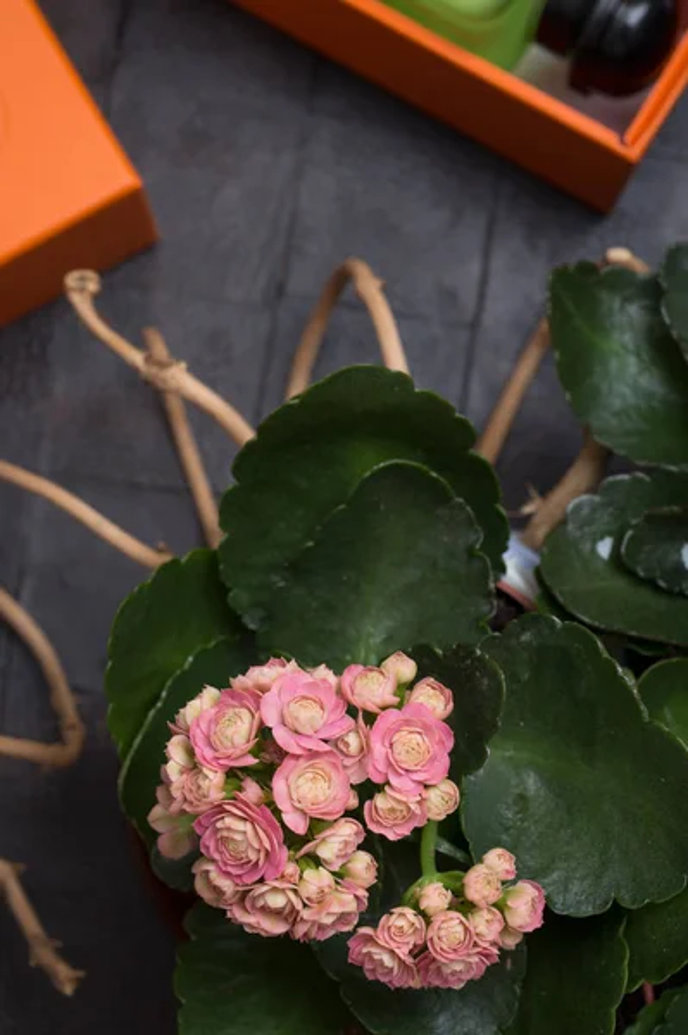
Input: For a two-finger grasp, how wide is the green leaf at (333, 468)? Answer in millimeters. Format: JSON
Output: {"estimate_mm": 54}
Input: Would the flower cluster at (304, 830) go between two walls 100 mm apart? Format: JSON
Output: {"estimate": true}
Input: How wide does the pink kalanchoe flower at (409, 749) measure? Answer in millimeters. Format: JSON
Output: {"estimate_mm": 15}
Input: What's the depth of the green leaf at (333, 468) in this frame? Answer in millimeters. Format: JSON
Output: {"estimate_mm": 347}
Input: Straight-line distance, the pink kalanchoe flower at (409, 749) to the flower cluster at (304, 830)? Answer in millimeters. Format: JSON
Output: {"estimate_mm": 23}
Input: Estimate how far from the lens the pink kalanchoe flower at (409, 749) is. Answer in millimeters. Format: JSON
Output: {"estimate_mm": 292}
Input: Depth to the flower cluster at (304, 830), please. Answer in millimeters. Format: JSON
Output: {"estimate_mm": 290}
